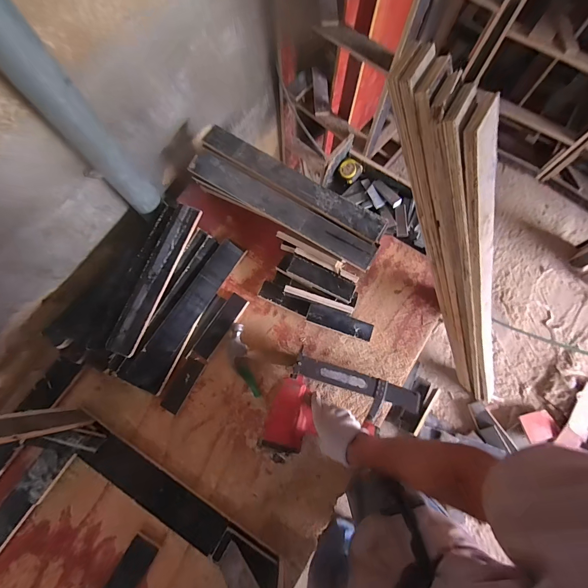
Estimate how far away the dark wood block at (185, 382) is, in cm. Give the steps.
Endpoints: (197, 357), (165, 409)
Physical size ≈ 14.9 cm
Size in pixels = sqrt((197 - 165)^2 + (409 - 357)^2) = 61 px
Focal length ≈ 310 px
Depth = focal length * physical size / size in pixels = 310 * 14.9 / 61 = 75.7 cm
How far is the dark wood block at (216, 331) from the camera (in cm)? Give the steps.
Endpoints: (241, 297), (197, 356)
Physical size ≈ 18.7 cm
Size in pixels = sqrt((241 - 197)^2 + (356 - 297)^2) = 74 px
Depth = focal length * physical size / size in pixels = 310 * 18.7 / 74 = 78.3 cm
